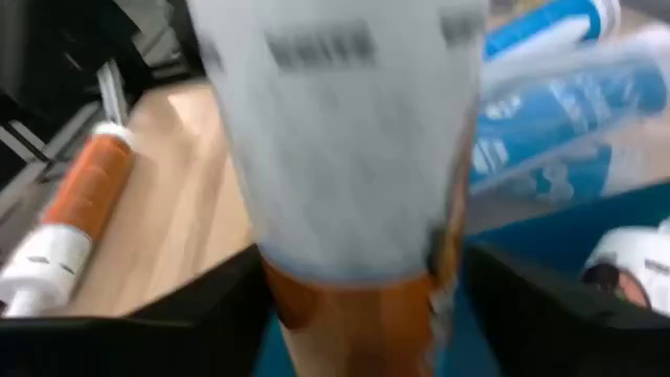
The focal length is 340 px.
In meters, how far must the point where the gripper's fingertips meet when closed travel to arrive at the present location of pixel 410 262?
0.042

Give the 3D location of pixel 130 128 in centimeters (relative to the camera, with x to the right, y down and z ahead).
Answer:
(-29.8, -9.0, 48.4)

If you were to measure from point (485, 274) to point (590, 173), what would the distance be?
180mm

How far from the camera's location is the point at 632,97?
0.178 metres

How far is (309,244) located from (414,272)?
2.2cm

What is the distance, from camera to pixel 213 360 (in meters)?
0.061

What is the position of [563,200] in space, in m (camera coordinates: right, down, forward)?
(0.151, 0.006, 0.226)

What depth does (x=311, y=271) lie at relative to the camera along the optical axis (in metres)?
0.069

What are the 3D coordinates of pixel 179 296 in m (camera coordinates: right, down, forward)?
(-0.030, 0.020, 0.065)

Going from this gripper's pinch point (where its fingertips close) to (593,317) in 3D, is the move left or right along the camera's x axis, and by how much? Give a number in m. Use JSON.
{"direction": "right", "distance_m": 0.033}

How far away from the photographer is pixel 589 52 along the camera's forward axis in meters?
0.184

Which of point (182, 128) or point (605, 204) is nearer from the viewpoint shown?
point (605, 204)

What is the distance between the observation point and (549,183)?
224mm

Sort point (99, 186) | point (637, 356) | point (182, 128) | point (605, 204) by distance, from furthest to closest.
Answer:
point (182, 128), point (99, 186), point (605, 204), point (637, 356)

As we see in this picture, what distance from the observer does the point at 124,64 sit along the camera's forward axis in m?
0.529

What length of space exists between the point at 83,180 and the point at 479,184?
38.6 cm

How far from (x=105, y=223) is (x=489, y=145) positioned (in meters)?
0.369

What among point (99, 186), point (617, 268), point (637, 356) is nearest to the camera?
point (637, 356)

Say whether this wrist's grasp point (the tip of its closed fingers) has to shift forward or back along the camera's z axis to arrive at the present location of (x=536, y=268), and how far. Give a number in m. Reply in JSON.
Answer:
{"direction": "back", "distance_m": 0.030}

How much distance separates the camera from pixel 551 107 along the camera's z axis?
193mm

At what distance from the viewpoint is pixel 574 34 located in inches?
9.04

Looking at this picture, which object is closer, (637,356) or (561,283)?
(637,356)

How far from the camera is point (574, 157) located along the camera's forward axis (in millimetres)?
211

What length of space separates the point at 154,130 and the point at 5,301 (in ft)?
0.838

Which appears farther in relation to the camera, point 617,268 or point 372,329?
point 617,268

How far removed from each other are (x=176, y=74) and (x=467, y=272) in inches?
22.94

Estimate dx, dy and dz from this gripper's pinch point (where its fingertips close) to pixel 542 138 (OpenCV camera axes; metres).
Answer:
(0.110, -0.049, 0.089)
